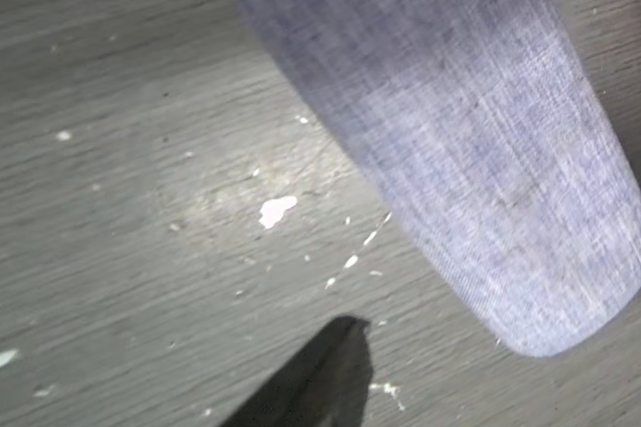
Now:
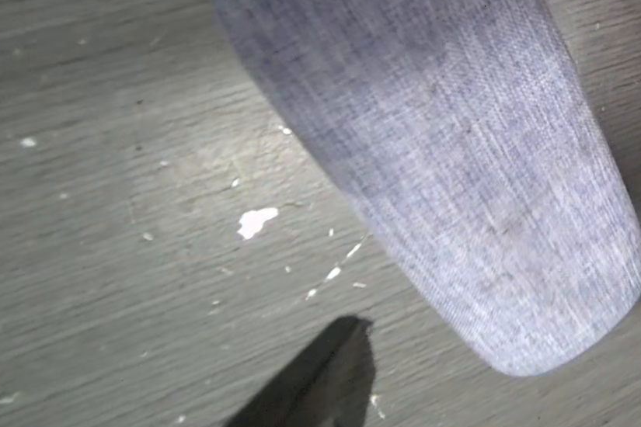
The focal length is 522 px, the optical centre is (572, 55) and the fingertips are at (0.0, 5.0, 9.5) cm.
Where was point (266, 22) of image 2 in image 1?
[285, 3]
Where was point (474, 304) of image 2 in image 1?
[488, 279]
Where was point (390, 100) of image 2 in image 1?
[401, 75]
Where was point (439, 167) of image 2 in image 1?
[449, 140]
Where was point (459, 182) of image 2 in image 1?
[469, 155]
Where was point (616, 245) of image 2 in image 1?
[622, 221]
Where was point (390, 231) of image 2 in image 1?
[405, 205]
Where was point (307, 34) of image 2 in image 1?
[323, 13]
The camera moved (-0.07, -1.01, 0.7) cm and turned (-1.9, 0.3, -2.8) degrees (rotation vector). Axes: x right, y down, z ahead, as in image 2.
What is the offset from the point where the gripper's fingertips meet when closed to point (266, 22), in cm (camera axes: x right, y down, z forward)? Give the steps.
In image 1: (285, 3)
Lens distortion: small
With the camera's turn undone = (285, 3) rotated by (1.9, -0.3, 2.8) degrees = (284, -29)
Disparity in y = -29 - 22 = -51 px
Pixels from centre = -29 - 55 = -84 px
Depth = (focal length × move down - pixels from centre × move ahead) / disparity = (522 × (-1.01) - (-84) × 0.7) / (-51) = (-527.22 - (-58.8)) / (-51) = -468.42 / (-51) = 9.2 cm
Right of the camera = (x - centre x) × depth / focal length = (266 - 572) × 9.2 / 522 = -5.4 cm
Down from the camera = (y - centre y) × depth / focal length = (22 - 55) × 9.2 / 522 = -0.6 cm
Offset = (right, down, depth) - fingertips = (-5.4, -0.6, 9.2) - (0.0, 5.0, 9.5) = (-5.4, -5.6, -0.3) cm
Would the fingertips close on that exact spot? no
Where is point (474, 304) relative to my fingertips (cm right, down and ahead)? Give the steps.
In image 1: (488, 279)
Lens distortion: small
With the camera's turn undone = (488, 279) rotated by (1.9, -0.3, 2.8) degrees = (476, 255)
Disparity in y = 255 - 304 = -49 px
Pixels from centre = 255 - 55 = 200 px
Depth = (focal length × move down - pixels from centre × move ahead) / disparity = (522 × (-1.01) - 200 × 0.7) / (-49) = (-527.22 - 140) / (-49) = -667.22 / (-49) = 13.6 cm
Right of the camera ≈ -2.6 cm
Down from the camera ≈ 6.1 cm
Offset = (right, down, depth) - fingertips = (-2.6, 6.1, 13.6) - (0.0, 5.0, 9.5) = (-2.6, 1.1, 4.1) cm
Would the fingertips close on that exact spot? no
